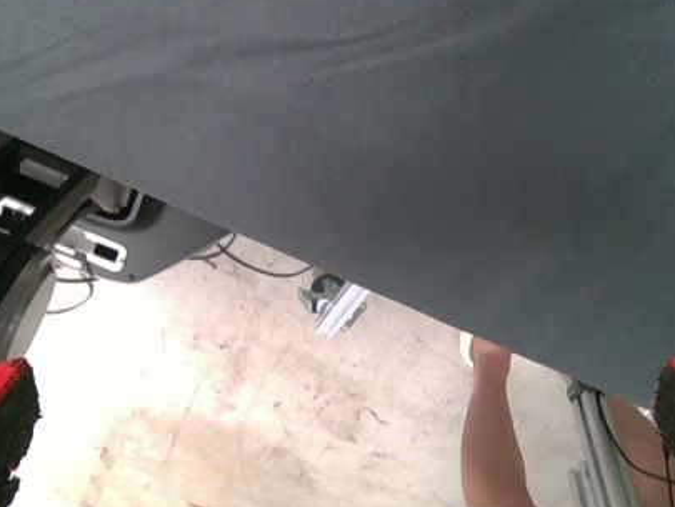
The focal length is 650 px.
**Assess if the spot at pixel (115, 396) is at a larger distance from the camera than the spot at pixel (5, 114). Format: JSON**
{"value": true}

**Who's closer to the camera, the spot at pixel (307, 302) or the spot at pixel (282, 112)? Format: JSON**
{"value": "spot at pixel (282, 112)"}

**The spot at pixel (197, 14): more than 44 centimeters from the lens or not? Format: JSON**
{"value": false}

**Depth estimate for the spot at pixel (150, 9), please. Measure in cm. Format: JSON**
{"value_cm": 18.3}

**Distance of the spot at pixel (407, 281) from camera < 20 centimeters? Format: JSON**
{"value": false}

